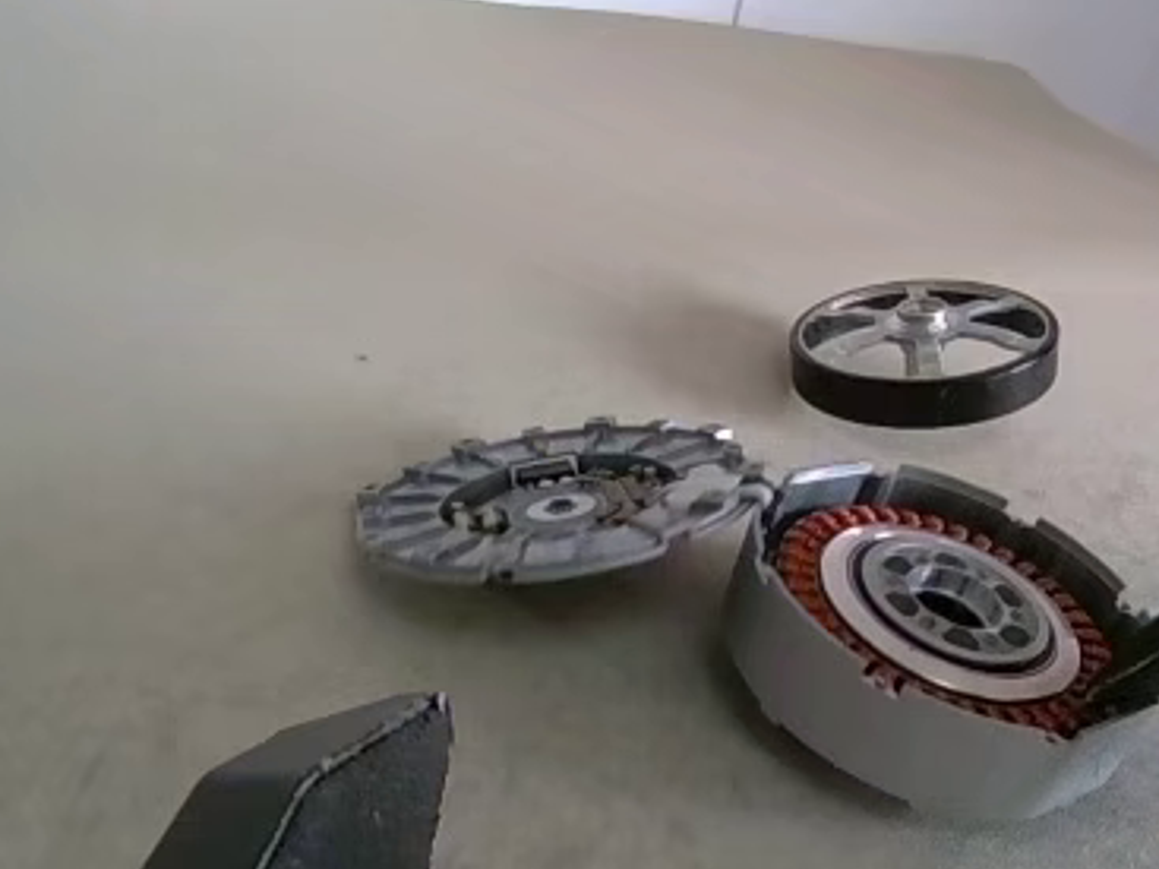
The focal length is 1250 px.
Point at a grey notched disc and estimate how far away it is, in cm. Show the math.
Position in the image: (554, 504)
Edges: (358, 538), (759, 465)
Size in pixels = sqrt((759 - 358)^2 + (538 - 465)^2) = 408 px
Real size: about 9.3 cm
Distance from the camera = focal length * real size / size in pixels = 1250 * 9.3 / 408 = 28.5 cm
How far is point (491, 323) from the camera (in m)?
0.380
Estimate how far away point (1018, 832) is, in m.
0.247
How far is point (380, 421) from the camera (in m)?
0.319
